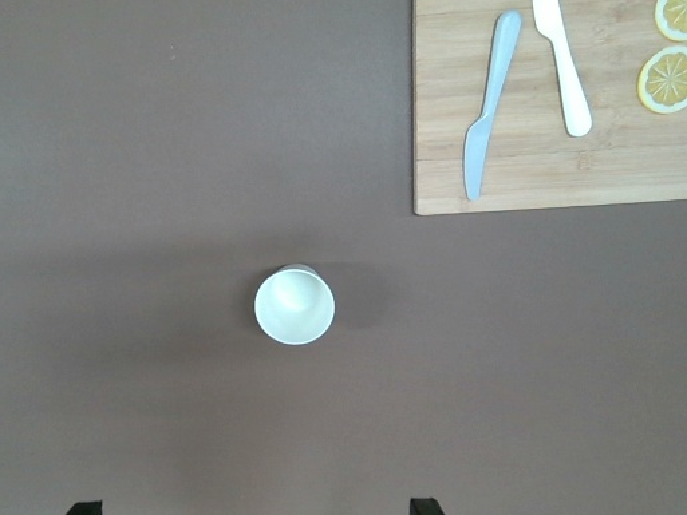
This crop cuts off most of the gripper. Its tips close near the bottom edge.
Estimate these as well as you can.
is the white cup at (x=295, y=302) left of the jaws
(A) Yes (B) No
(B)
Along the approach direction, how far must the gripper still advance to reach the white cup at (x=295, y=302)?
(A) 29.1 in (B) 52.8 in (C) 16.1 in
(C)
